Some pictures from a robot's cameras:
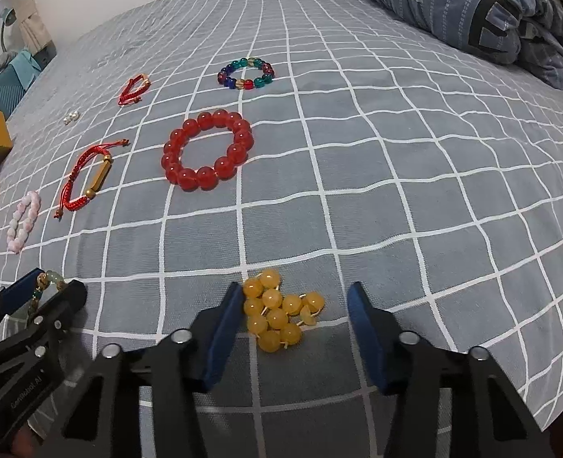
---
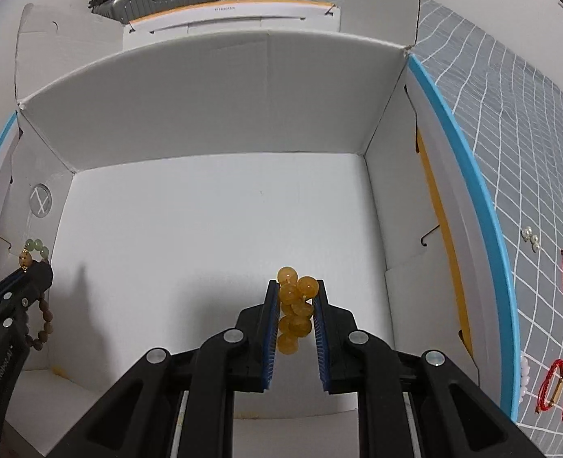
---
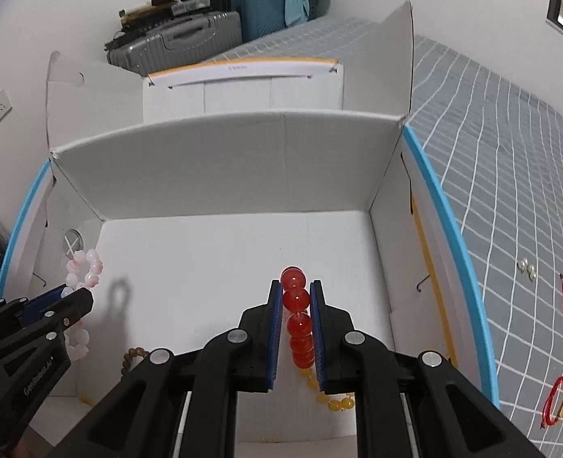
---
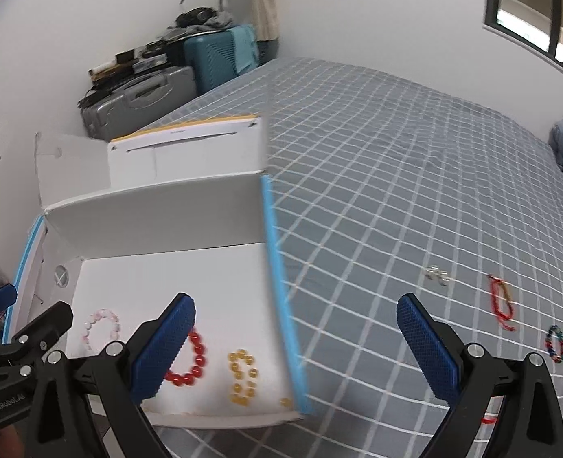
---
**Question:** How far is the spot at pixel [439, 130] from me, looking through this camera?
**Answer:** 64.2 centimeters

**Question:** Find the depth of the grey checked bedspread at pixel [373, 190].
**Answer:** 43.8 centimeters

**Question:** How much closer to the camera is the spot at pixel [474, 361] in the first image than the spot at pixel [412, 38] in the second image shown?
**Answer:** 5.8 centimeters

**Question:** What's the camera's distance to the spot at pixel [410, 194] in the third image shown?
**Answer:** 16.2 centimeters

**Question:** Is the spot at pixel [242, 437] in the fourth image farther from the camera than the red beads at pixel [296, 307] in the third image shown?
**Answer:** Yes

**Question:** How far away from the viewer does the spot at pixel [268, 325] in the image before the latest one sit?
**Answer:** 8.3 centimeters

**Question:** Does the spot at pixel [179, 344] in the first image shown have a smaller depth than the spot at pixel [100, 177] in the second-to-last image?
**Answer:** Yes

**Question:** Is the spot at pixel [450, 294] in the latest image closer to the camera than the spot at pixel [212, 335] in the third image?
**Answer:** No

